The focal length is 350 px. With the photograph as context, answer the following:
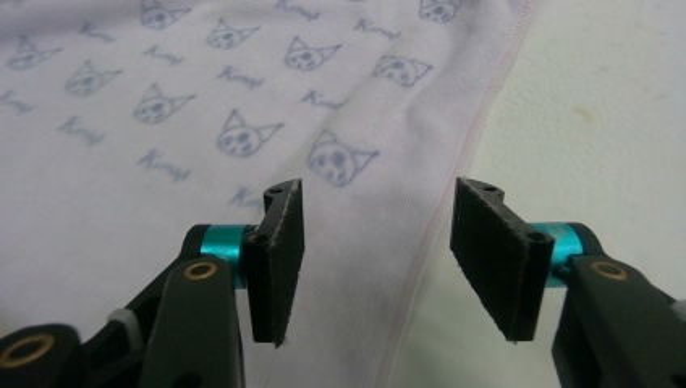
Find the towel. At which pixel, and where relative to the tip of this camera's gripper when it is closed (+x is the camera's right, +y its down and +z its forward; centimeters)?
(160,122), offset (-10.0, -4.3, 6.4)

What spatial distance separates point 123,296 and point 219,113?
0.093 metres

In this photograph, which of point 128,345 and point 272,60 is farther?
point 272,60

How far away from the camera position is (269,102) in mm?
177

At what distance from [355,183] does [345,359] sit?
0.222ft

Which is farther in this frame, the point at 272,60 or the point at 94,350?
the point at 272,60

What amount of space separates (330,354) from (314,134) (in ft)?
0.309

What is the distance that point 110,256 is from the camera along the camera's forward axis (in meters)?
0.141

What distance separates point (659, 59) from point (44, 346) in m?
0.245

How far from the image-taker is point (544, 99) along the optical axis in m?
0.163

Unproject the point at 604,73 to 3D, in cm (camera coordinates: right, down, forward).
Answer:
(12.6, -5.8, 16.8)

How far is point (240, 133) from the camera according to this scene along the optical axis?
0.168 metres

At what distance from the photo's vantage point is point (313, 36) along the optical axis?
201mm

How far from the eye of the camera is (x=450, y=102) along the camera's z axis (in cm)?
16.6

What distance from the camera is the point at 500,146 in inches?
5.97

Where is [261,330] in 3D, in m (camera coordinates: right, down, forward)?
(-0.017, 0.029, 0.074)

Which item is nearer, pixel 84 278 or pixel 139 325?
pixel 139 325

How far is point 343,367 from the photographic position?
0.114 metres
